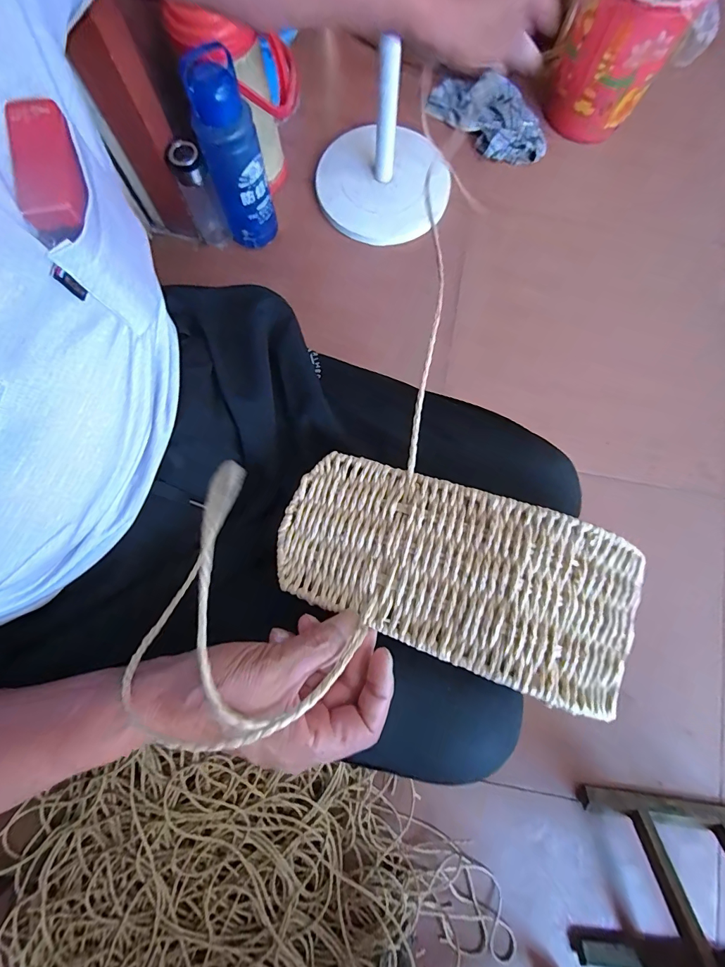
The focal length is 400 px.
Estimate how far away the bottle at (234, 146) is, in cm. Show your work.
Opposite edges: (198, 46), (259, 248)
Physical span ≈ 39.8 cm
Apparent span = √((259 - 198)² + (248 - 46)²) = 211 px
Depth = focal length · physical span / apparent span = 400 · 39.8 / 211 = 75.5 cm
